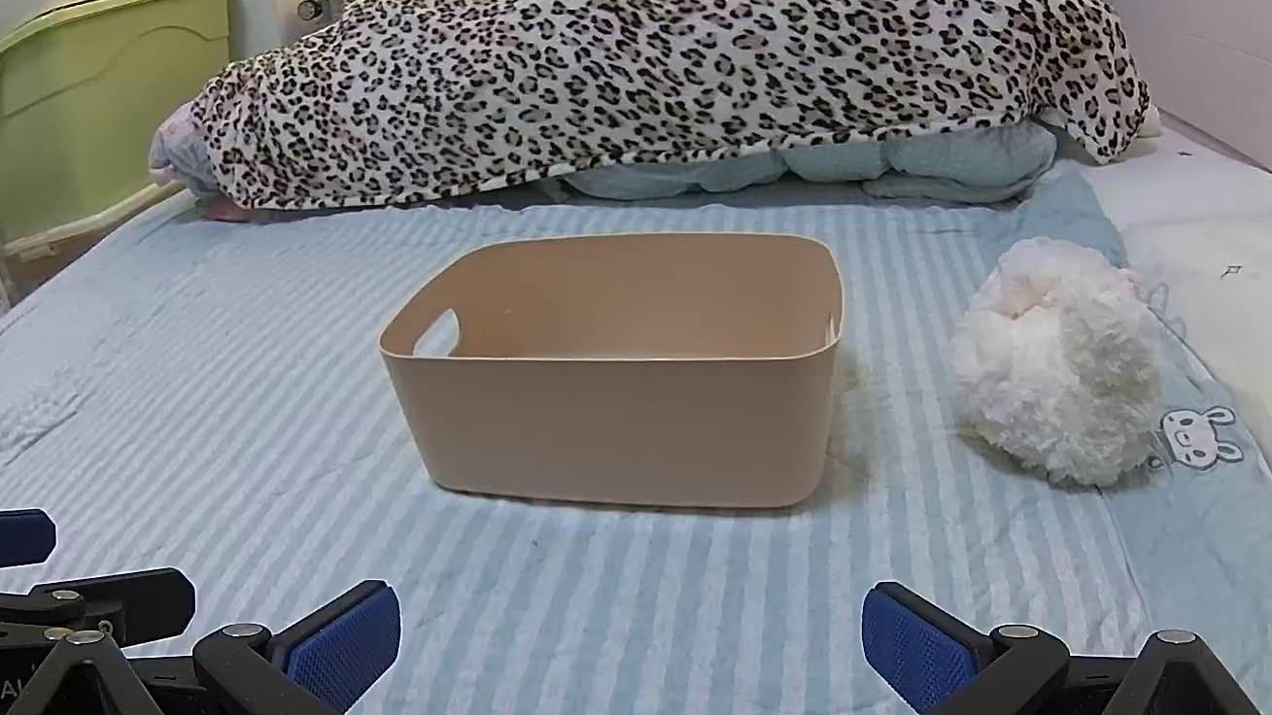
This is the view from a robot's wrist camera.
Operator: Which half of the picture (right or left) would you mask so that the white fluffy plush disappears?
Robot: right
Operator: Suppose a robot must pull the white fluffy plush, not push it, so it ends up further off-centre in the image. Which side of the white fluffy plush should the gripper hold, right or left?
Robot: right
